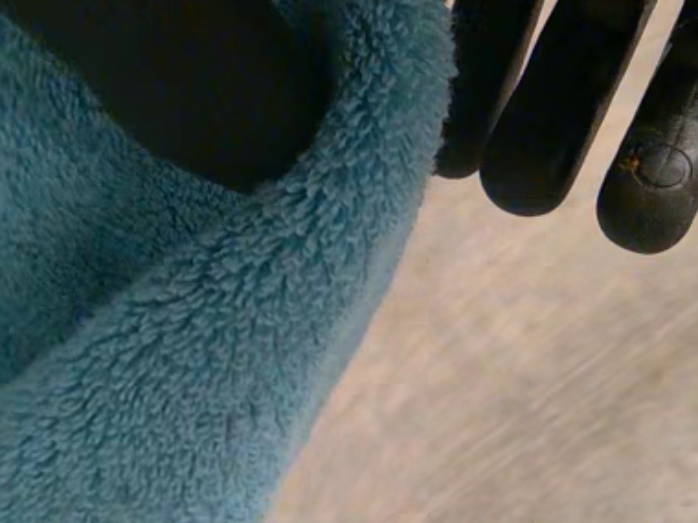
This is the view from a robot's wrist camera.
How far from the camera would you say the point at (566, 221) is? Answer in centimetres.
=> 62.4 centimetres
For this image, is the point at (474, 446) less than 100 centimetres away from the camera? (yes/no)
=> yes
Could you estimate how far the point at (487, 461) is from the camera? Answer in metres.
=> 0.594 metres
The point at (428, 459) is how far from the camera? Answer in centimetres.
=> 61.5 centimetres
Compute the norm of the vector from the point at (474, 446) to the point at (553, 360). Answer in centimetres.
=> 9.7 centimetres
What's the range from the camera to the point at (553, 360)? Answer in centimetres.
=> 59.4 centimetres
